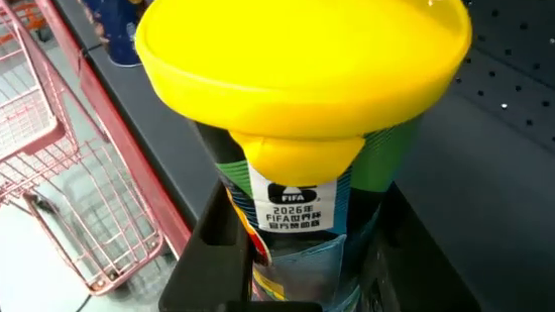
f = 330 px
Operator: Pixel <54, 98>: more than 1 m from the lens or not?
Robot: No
Operator: Pixel <42, 257>: more than 0.57 m from the lens or not?
Robot: Yes
Operator: Pixel <142, 246>: more than 0.68 m from the lens or not?
Robot: Yes
Operator: Pixel <18, 261>: more than 2 m from the lens or not?
Robot: No
